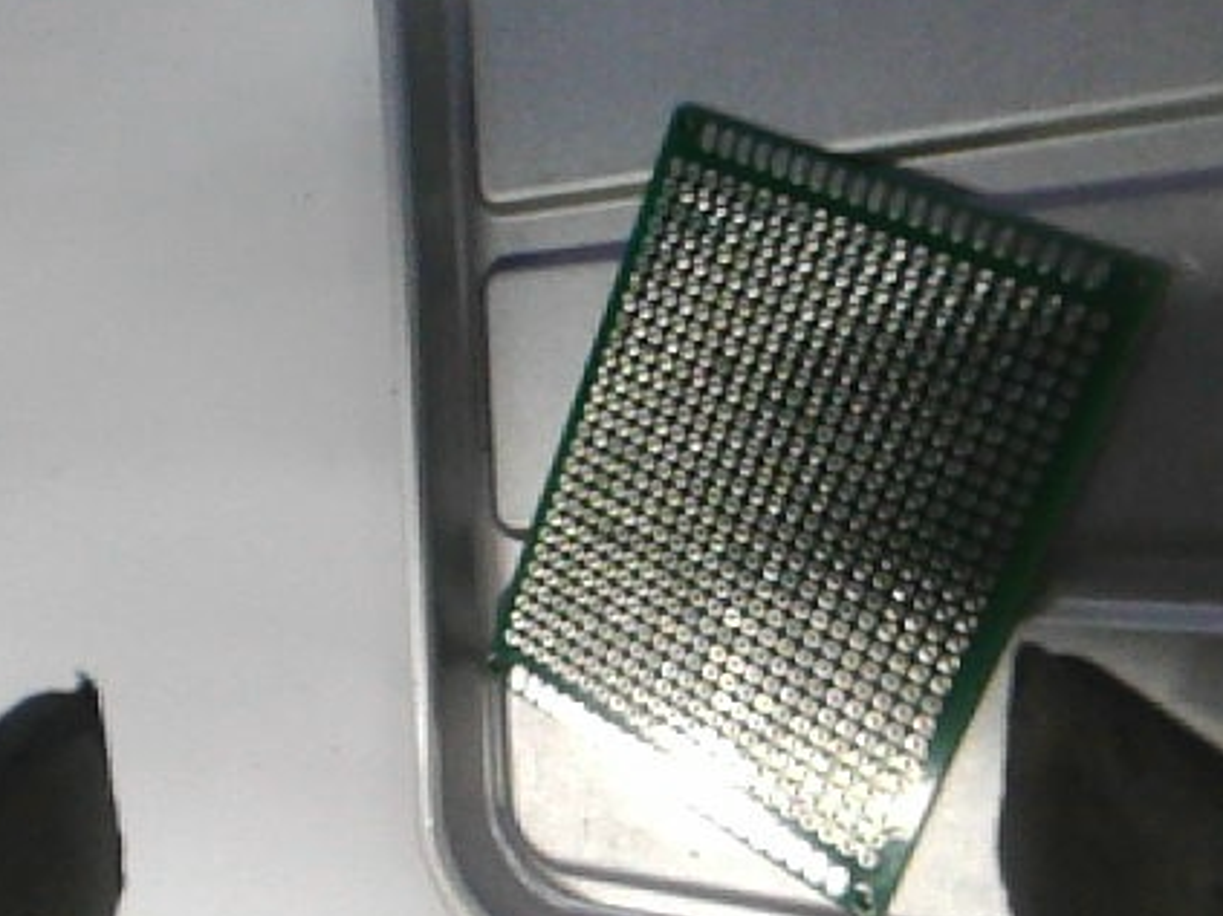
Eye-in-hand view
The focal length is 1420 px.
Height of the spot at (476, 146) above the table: 0.00 m
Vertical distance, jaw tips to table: 0.06 m
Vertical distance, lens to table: 0.16 m
